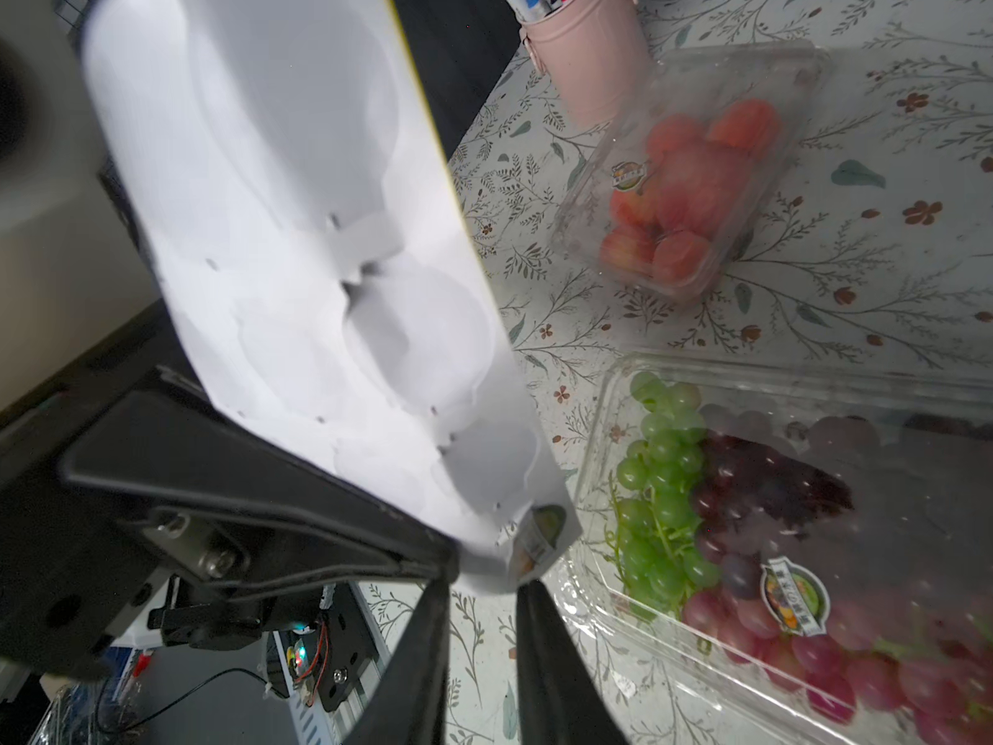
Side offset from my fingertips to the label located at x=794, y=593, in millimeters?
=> Right by 114 millimeters.
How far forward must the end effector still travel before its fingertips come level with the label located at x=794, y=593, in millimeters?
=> Around 42 millimeters.
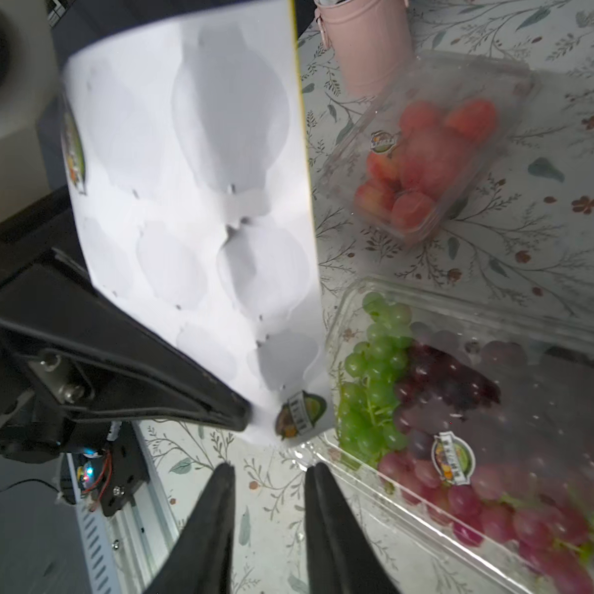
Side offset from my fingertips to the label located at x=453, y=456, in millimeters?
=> Right by 96 millimeters.
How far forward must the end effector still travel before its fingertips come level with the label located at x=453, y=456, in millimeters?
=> Around 63 millimeters.
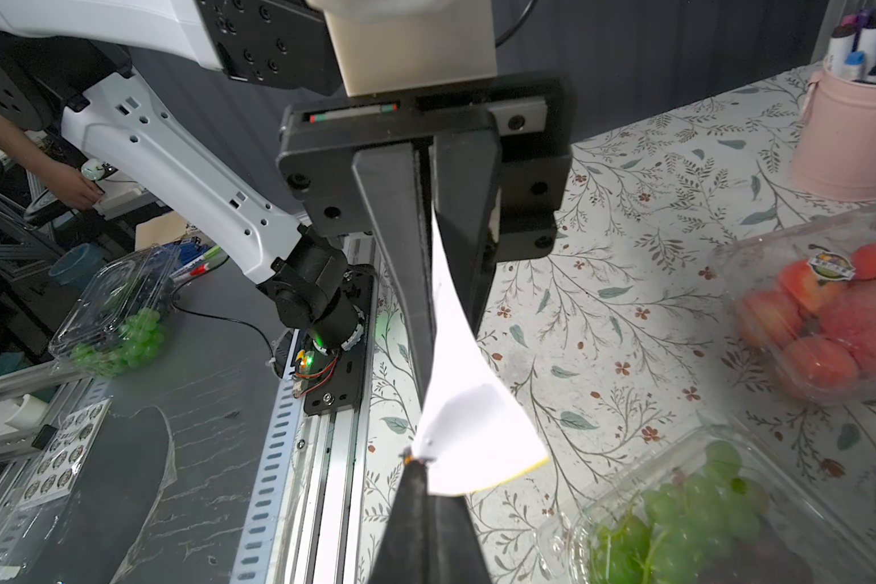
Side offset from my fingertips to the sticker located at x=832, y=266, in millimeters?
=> Right by 290 millimeters.
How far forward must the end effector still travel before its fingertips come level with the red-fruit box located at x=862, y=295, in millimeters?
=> Around 174 millimeters.
